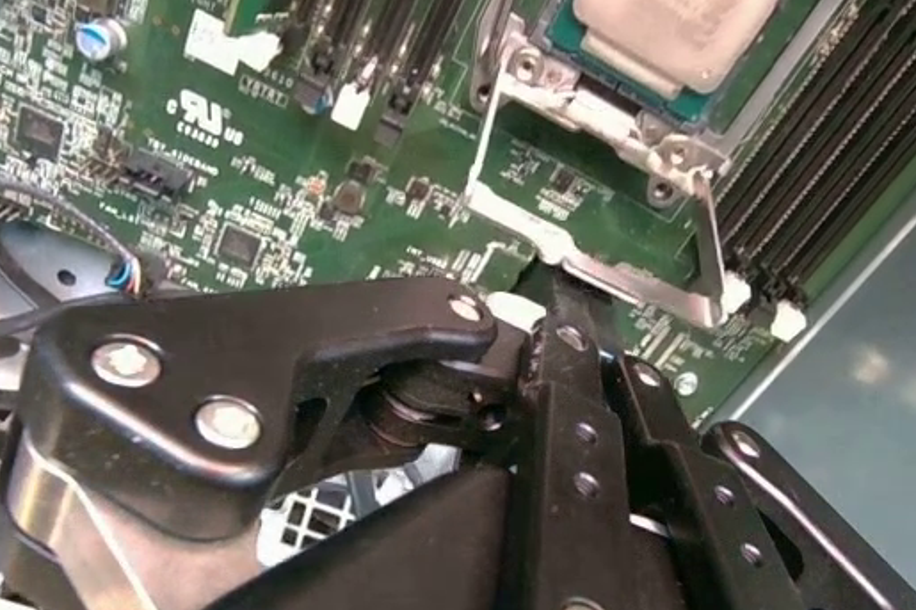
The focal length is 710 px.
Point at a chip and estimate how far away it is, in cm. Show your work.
Position in the image: (38, 130)
Opposite edges: (17, 126), (63, 140)
Span in the image = √((63 − 17)² + (140 − 126)²) = 48 px
Actual span ≈ 1.2 cm
Depth = focal length × actual span / span in the image = 710 × 1.2 / 48 = 17.8 cm
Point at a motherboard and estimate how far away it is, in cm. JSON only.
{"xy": [678, 104], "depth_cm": 18.0}
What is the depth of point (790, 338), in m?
0.20
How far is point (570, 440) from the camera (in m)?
0.09
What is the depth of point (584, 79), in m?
0.18
